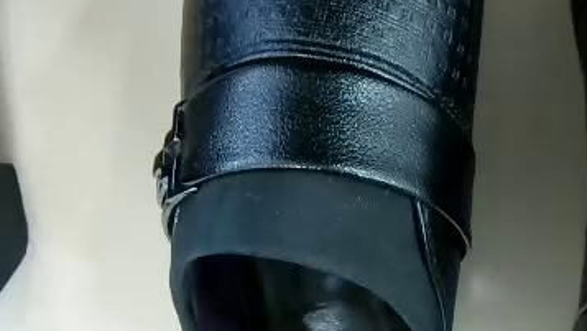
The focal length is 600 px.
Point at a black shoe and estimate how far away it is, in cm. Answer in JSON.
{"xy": [314, 163], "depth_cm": 12.0}
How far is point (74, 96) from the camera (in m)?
0.21
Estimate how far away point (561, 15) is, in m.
0.17
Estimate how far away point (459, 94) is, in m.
0.14
